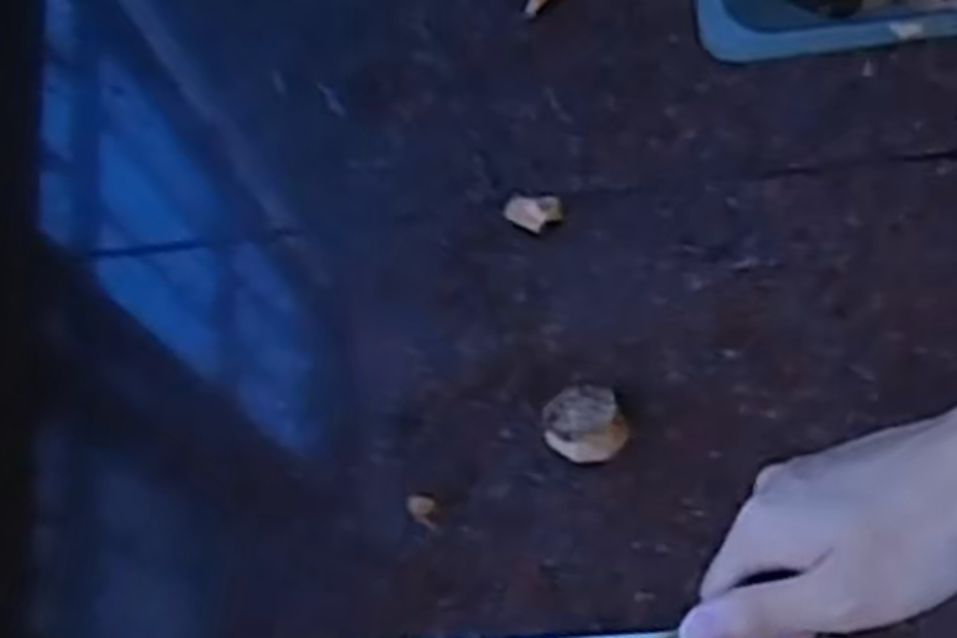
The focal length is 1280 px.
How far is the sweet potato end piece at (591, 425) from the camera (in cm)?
57.2
